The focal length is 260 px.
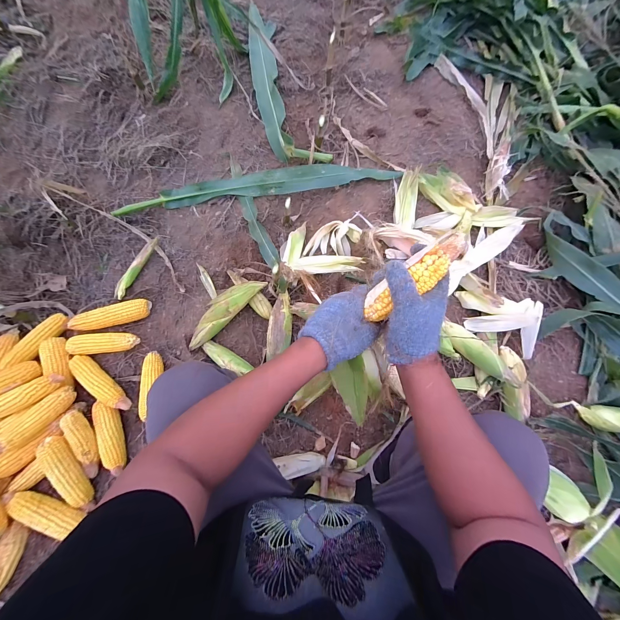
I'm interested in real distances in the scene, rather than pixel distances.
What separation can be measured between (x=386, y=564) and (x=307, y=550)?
8.8cm

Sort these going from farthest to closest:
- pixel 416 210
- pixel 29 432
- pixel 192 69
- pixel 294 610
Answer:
1. pixel 192 69
2. pixel 416 210
3. pixel 29 432
4. pixel 294 610

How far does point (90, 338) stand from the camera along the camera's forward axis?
755 millimetres

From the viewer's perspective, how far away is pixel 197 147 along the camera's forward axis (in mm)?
986

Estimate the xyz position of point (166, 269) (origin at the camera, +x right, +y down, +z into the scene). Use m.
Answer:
(-0.466, -0.130, 0.859)

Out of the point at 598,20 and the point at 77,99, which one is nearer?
the point at 77,99

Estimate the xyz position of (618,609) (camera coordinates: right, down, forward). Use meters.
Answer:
(0.766, 0.745, 0.658)

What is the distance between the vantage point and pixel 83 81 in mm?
1002

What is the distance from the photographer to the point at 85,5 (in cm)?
114.0

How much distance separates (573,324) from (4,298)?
1.745 metres

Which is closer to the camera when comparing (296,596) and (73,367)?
(296,596)

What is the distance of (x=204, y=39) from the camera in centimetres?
111.9

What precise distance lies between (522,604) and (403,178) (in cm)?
97.5

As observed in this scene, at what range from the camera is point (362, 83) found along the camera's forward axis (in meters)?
1.115

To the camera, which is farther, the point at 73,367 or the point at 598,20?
the point at 598,20

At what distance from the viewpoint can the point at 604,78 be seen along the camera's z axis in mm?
1081

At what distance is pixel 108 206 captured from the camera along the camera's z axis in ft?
2.984

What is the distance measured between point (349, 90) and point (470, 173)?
2.043 ft

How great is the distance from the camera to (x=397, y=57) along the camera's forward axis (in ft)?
4.027

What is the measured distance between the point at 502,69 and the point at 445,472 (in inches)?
64.92

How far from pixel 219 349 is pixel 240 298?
160mm

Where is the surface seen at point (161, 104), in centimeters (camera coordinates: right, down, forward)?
(-58.9, -81.7, 105.2)

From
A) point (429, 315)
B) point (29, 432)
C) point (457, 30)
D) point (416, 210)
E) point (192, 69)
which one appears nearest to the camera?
point (429, 315)
